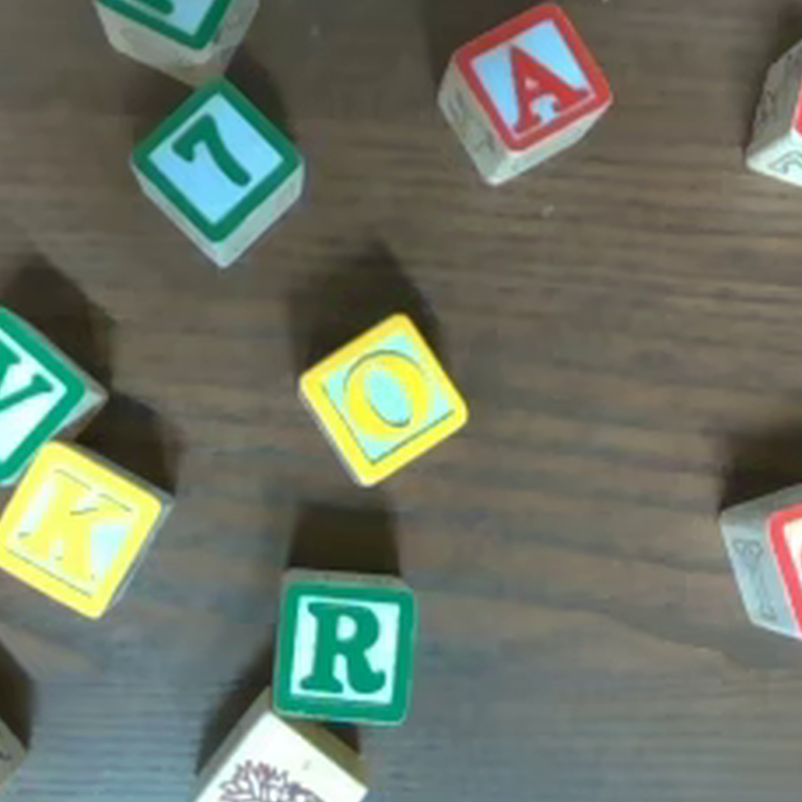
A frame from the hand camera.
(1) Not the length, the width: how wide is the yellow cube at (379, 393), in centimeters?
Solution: 3.0 centimeters
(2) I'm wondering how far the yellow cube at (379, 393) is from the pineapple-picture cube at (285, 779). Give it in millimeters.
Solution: 87 millimeters
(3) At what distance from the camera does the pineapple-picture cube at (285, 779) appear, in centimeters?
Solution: 24.9 centimeters
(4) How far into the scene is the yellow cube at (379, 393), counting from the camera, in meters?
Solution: 0.259 meters
